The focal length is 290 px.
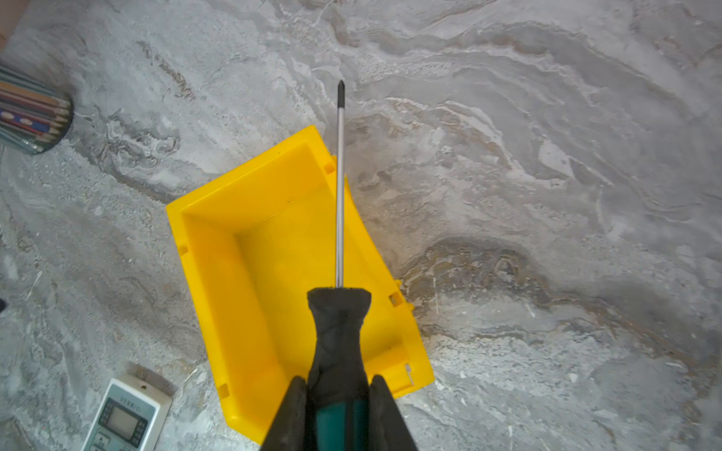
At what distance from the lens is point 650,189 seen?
0.244 metres

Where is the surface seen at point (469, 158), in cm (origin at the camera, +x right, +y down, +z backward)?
(9.4, -5.5, -26.2)

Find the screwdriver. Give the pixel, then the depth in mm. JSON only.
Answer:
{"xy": [339, 327], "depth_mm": 91}

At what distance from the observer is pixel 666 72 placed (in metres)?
0.265

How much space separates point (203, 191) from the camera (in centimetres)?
19.1

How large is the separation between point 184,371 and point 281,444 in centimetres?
23.8

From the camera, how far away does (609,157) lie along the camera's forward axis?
253 mm

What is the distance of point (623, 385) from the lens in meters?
0.215

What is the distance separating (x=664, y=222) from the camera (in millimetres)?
238

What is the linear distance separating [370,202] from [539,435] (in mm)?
203

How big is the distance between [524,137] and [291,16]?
27.1 centimetres

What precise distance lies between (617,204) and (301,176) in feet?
0.826

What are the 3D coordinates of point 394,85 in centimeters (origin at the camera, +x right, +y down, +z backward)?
(3.1, -12.9, -28.5)

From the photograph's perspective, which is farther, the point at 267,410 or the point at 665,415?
the point at 665,415

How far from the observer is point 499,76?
278 mm

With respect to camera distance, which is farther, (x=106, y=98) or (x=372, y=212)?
(x=106, y=98)

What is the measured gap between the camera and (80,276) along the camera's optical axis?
10.55 inches

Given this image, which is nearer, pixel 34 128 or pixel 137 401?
pixel 137 401
